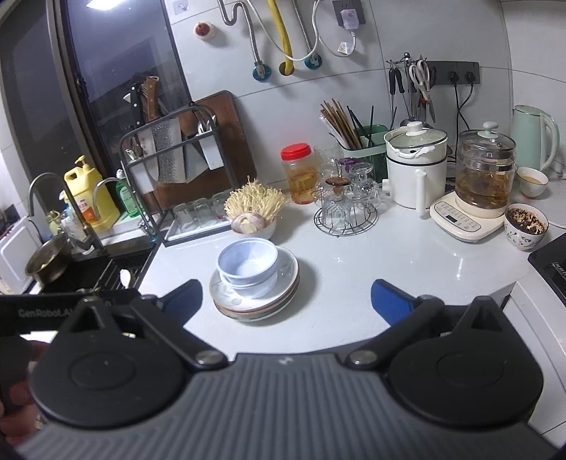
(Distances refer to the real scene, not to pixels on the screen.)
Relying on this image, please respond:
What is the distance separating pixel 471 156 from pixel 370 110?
1.328 ft

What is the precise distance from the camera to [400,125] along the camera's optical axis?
71.9 centimetres

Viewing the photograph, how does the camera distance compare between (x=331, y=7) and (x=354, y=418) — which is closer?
(x=354, y=418)

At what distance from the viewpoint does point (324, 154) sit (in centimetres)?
76.0

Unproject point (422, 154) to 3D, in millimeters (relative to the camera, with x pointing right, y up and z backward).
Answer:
(323, 148, -556)

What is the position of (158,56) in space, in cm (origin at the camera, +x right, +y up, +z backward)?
(-46.2, 57.6, -72.9)

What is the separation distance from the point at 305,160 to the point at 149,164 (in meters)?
0.457

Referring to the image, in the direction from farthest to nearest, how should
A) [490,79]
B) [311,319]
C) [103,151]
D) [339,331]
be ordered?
[103,151], [490,79], [311,319], [339,331]

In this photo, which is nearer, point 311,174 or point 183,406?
point 183,406

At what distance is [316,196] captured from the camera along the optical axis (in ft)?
2.309

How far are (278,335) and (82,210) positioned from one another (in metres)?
0.984

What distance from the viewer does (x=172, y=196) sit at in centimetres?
80.9

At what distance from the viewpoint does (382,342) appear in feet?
0.199

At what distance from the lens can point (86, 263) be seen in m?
0.885

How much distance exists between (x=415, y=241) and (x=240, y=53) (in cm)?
70.8

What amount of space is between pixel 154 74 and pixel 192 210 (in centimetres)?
53.0

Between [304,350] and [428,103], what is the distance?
0.732 metres

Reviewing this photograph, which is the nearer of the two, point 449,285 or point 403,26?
point 449,285

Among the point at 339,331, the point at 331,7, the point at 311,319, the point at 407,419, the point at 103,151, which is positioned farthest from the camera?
the point at 103,151

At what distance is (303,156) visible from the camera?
2.480 ft

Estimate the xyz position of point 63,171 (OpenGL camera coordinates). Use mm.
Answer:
(-1077, 218, -904)

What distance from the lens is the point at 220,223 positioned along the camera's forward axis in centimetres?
81.3

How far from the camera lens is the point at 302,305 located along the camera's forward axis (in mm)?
483
